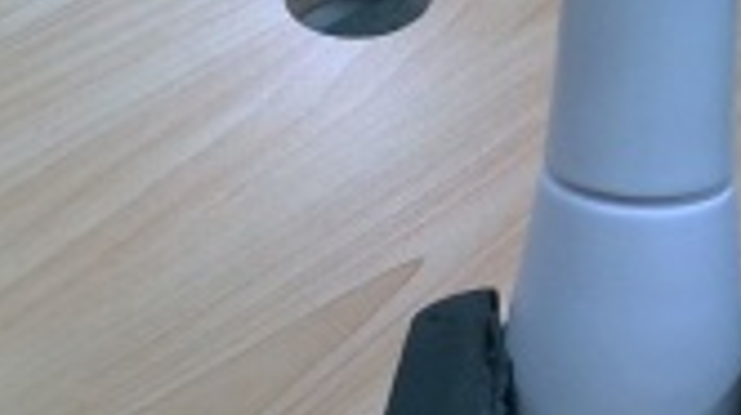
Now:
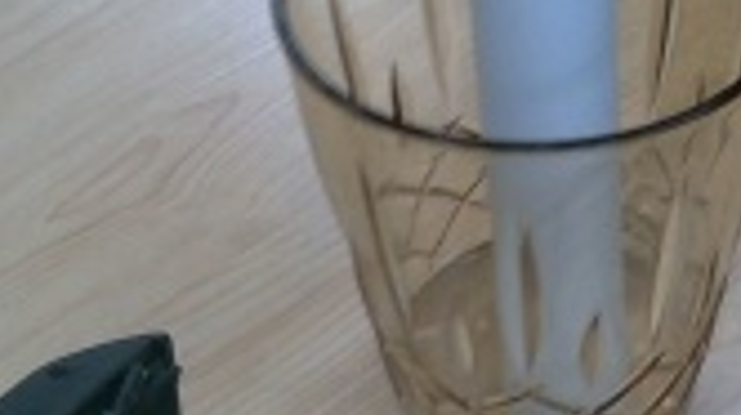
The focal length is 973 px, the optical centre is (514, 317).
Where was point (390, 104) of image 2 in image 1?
out of view
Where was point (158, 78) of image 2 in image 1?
[99, 384]
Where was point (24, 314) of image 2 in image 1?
out of view
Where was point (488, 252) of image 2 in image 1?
out of view
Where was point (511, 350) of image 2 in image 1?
out of view
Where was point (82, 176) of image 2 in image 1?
out of view
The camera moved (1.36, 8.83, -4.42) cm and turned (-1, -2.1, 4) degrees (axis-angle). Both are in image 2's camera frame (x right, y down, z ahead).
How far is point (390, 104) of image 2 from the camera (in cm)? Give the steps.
Same point in image 1: out of view, so can't triangulate
Estimated depth ≈ 19.0 cm
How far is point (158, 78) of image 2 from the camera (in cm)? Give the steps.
Same point in image 1: (99, 384)
Lens distortion: small
Corrected for the turn = (99, 384) rotated by (1, 2.1, -4) degrees = (146, 393)
Parallax in y = 393 − 78 = 315 px
Pixels from centre = 393 − 317 = 76 px
Depth = (focal length × move down − pixels from centre × move ahead) / parallax = (973 × 8.83 − 76 × (-4.42)) / 315 = (8591.59 − (-335.92)) / 315 = 8927.51 / 315 = 28.3 cm
